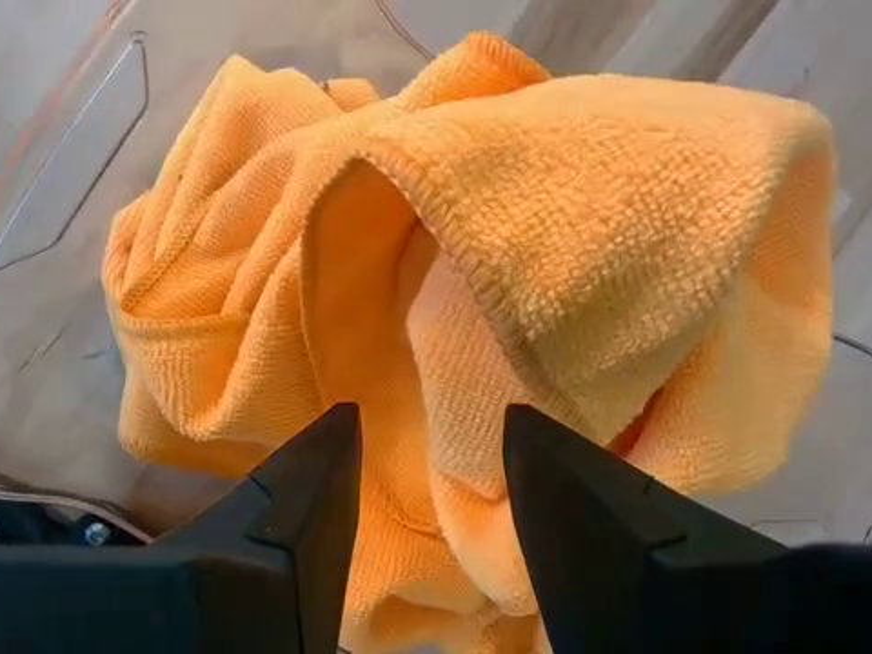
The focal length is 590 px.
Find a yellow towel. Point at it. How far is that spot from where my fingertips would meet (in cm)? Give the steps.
Where the fingertips would meet: pixel (440, 435), depth ≈ 11.0 cm
Yellow towel: pixel (391, 302), depth ≈ 16.5 cm
Forward = object depth − fingertip depth = 16.5 − 11.0 = 5.5 cm
Right of the fingertips ≈ -0.9 cm
Down from the fingertips ≈ -2.7 cm
Distance = √(forward² + right² + down²) = √(5.5² + (-0.9)² + (-2.7)²) = 6.2 cm
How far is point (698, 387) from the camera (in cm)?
13.7
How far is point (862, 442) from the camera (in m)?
0.29
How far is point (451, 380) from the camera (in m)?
0.14
